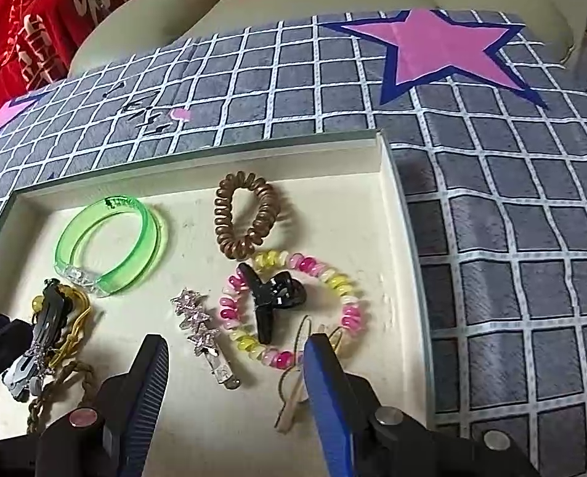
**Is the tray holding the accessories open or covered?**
Open

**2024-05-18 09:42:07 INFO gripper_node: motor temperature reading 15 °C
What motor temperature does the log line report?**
15 °C

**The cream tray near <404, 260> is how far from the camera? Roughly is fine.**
18 centimetres.

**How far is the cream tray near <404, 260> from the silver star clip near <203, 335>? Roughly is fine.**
They're about 11 centimetres apart.

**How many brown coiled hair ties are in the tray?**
One

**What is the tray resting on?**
It is resting on a grey cloth with a white grid pattern and pink stars edged in blue.

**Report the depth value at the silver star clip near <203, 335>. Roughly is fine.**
Close to 19 centimetres.

